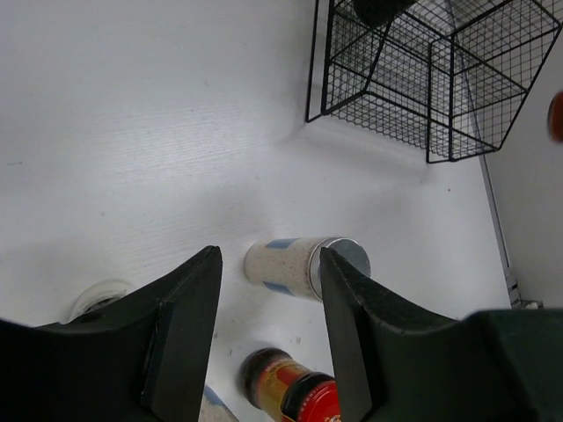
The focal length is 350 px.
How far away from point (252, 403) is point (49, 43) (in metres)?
0.413

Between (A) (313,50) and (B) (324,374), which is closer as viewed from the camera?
(B) (324,374)

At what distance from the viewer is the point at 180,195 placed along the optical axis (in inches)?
14.59

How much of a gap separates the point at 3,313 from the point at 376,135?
487 mm

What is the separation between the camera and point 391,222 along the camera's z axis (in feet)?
1.709

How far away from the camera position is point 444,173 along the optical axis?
0.593 meters

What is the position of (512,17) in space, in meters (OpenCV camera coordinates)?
(0.419, -0.365, 0.626)

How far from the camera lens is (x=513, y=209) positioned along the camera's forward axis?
679 mm

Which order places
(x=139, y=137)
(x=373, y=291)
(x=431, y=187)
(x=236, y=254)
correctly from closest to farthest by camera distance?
(x=373, y=291) < (x=139, y=137) < (x=236, y=254) < (x=431, y=187)

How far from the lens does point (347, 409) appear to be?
0.091 meters

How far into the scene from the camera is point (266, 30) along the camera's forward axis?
43.9cm

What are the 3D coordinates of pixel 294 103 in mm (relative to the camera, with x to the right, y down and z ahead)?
(14, -148, 451)

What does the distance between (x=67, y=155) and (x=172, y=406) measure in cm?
31.5

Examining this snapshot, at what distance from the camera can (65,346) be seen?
0.045m

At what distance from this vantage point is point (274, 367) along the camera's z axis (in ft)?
1.152

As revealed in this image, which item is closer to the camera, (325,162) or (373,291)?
(373,291)

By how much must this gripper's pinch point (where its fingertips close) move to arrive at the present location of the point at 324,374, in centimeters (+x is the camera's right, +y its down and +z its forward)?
(4.2, 12.8, 16.1)

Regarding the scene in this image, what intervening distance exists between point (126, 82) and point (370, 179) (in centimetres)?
34.0

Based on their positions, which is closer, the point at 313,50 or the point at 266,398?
the point at 266,398

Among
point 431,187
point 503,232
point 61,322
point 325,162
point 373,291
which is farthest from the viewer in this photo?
point 503,232

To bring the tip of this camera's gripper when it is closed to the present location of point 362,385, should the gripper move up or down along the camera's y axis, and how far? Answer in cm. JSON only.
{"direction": "down", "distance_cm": 2.0}

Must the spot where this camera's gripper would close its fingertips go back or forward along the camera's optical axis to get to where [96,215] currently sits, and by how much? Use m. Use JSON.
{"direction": "forward", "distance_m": 0.180}

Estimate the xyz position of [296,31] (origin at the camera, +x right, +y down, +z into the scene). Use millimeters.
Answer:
(18, -250, 462)

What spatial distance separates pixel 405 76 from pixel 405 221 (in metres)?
0.239

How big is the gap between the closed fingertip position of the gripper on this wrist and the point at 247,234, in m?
0.258

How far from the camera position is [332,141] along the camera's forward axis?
477 mm

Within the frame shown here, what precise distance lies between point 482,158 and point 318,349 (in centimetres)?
51.1
